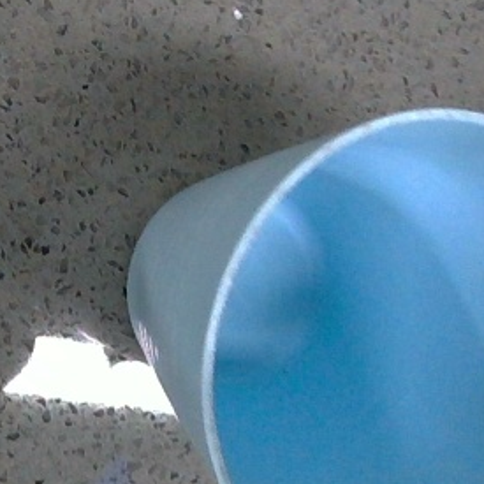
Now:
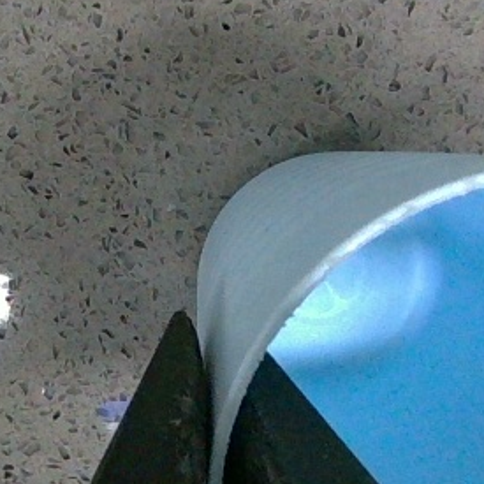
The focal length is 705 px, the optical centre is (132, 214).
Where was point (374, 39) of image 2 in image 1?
out of view
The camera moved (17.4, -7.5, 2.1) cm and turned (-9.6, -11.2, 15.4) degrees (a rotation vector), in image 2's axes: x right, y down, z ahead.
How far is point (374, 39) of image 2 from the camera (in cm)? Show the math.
Match in image 1: out of view, so can't triangulate
Estimated depth ~ 15.7 cm
